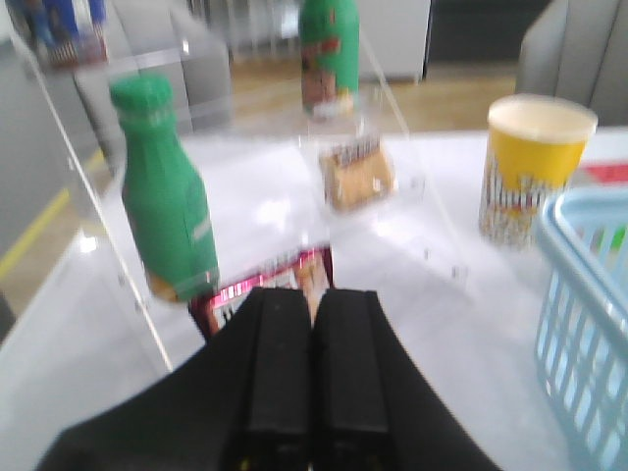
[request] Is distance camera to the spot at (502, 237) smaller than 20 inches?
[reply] no
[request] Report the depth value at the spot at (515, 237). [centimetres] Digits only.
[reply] 64
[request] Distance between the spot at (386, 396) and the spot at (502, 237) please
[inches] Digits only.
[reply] 24
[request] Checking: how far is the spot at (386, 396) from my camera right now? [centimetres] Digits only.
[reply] 8
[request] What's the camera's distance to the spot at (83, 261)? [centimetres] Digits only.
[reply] 65
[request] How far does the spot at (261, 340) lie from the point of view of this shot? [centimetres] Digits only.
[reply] 9
